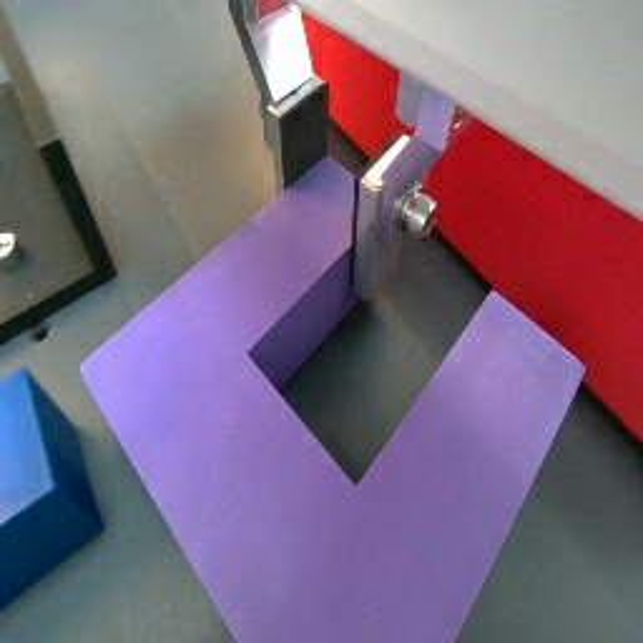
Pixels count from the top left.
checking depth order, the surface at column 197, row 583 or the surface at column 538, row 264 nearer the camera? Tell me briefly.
Should be the surface at column 197, row 583.
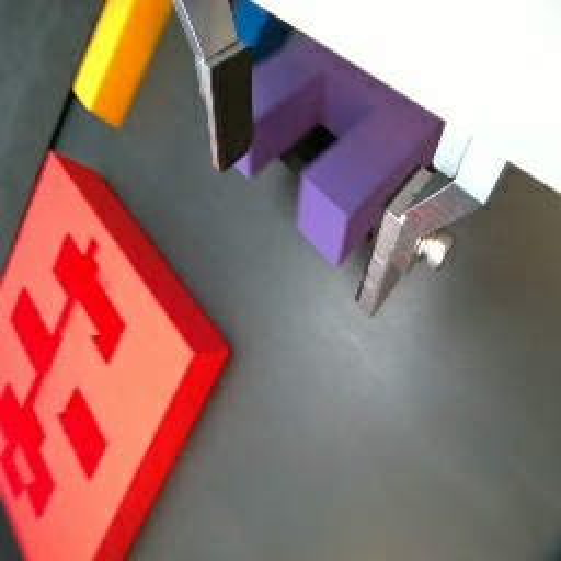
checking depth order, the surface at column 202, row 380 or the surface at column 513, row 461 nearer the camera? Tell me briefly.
Should be the surface at column 513, row 461.
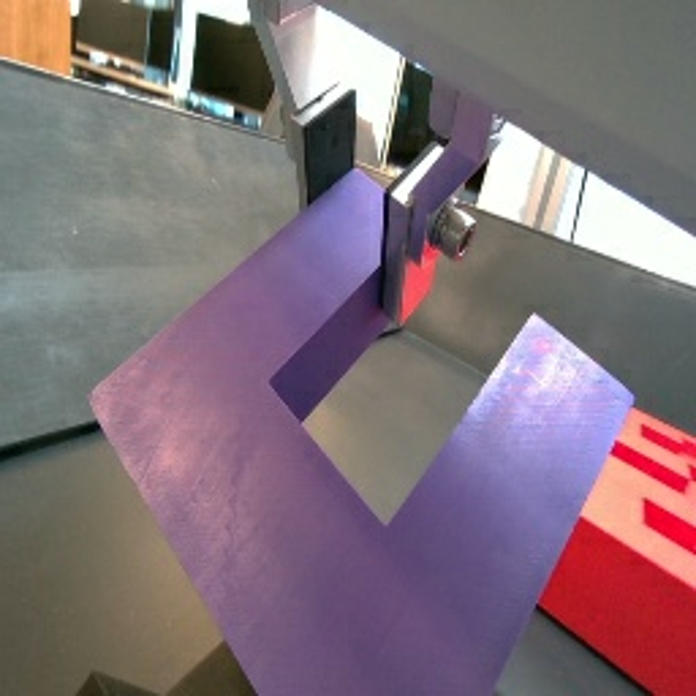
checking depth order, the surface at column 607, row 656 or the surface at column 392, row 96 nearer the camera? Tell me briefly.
Should be the surface at column 607, row 656.
